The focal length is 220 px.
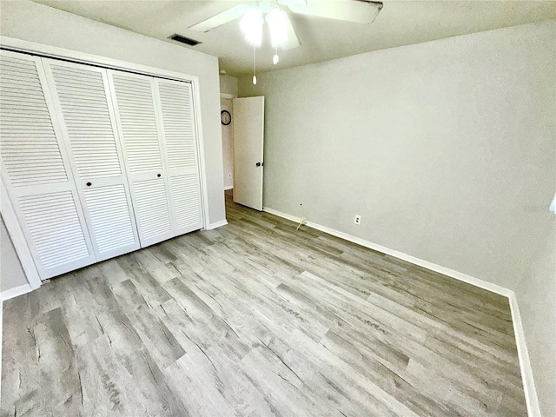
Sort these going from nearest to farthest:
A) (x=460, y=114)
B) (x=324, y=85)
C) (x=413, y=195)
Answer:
(x=460, y=114), (x=413, y=195), (x=324, y=85)

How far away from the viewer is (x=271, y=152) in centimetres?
364

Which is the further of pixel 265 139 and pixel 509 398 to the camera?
pixel 265 139

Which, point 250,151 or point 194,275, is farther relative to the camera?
point 250,151

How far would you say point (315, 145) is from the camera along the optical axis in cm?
306

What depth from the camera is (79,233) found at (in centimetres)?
212

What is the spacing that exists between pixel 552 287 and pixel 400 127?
1.69 meters

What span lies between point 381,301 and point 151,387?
175 centimetres

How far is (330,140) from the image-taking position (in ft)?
9.48

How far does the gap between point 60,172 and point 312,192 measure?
9.00ft

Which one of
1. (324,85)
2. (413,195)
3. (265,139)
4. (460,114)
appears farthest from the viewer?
(265,139)

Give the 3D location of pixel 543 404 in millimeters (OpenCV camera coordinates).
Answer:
(1324, 978, 1105)

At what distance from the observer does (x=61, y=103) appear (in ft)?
5.98

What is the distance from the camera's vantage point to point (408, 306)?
1875 mm

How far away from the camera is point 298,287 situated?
2.06 meters

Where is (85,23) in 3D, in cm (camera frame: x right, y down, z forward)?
(-159, -153, 183)

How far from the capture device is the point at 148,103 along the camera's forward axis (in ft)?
7.54

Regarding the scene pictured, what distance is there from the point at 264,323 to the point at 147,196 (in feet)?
6.18

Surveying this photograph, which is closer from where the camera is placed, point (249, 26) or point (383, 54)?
point (249, 26)

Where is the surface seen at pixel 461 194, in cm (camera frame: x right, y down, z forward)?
(173, -14, 209)

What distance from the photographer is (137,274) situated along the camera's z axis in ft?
7.16

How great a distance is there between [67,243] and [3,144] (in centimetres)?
91

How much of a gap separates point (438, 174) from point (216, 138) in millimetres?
2570
